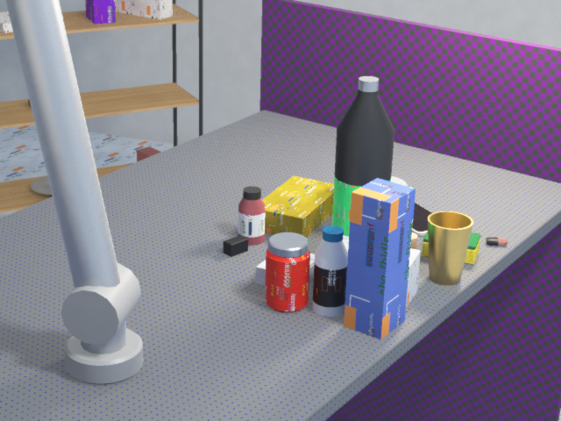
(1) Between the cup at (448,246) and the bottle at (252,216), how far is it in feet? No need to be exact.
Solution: 1 ft.
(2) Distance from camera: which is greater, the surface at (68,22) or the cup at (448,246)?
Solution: The surface at (68,22).
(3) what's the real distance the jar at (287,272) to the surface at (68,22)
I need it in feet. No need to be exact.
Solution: 6 ft.
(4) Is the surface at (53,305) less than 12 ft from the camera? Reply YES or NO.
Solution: YES.
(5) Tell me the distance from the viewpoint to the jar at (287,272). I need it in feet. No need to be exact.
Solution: 5 ft.
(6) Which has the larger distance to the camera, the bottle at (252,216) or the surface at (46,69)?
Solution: The bottle at (252,216).
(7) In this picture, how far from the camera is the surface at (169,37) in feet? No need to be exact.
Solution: 15 ft.
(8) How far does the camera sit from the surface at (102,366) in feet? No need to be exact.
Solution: 5 ft.
